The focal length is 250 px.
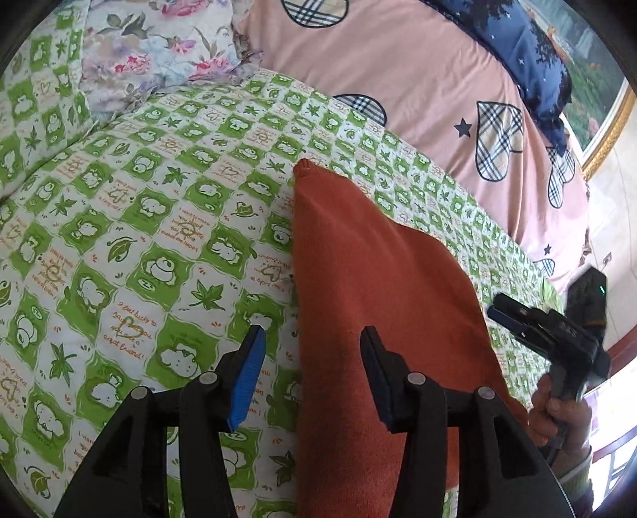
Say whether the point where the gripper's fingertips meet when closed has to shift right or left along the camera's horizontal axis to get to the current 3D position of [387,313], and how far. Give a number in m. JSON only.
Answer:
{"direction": "right", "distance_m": 0.058}

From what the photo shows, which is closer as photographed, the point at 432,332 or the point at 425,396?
the point at 425,396

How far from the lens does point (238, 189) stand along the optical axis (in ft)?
0.77

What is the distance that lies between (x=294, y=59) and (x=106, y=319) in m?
0.52

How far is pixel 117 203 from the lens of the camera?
0.16 m

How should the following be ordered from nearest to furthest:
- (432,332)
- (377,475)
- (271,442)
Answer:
(377,475) → (271,442) → (432,332)

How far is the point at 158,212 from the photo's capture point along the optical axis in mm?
176

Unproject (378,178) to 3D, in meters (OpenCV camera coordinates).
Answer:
(0.108, -0.149, 0.380)

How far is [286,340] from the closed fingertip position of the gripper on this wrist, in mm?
54

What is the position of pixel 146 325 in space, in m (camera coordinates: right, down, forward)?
(-0.108, 0.037, 0.129)

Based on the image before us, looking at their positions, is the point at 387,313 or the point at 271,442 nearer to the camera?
the point at 271,442

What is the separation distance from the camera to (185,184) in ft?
0.67

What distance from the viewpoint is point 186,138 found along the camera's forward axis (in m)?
0.24

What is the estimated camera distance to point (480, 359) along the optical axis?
198 millimetres

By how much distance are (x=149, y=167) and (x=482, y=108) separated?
1.940 ft

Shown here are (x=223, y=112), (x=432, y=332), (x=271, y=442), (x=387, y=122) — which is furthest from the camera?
(x=387, y=122)

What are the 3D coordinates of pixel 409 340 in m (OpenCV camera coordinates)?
(0.079, 0.059, 0.184)

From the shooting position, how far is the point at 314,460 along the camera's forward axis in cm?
11.0

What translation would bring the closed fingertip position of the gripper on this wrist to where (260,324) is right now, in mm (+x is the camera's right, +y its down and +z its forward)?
(-38, 7, 44)

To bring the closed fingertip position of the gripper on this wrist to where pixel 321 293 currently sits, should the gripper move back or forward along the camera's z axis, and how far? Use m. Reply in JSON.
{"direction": "forward", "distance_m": 0.035}

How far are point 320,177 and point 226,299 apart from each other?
0.15 m

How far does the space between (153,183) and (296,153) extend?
0.19 metres

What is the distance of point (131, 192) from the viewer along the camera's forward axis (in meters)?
0.17

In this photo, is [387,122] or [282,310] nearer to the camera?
[282,310]

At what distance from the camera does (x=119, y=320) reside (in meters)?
0.12

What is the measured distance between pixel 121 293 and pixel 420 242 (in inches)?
11.62

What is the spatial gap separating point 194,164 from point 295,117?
8.53 inches
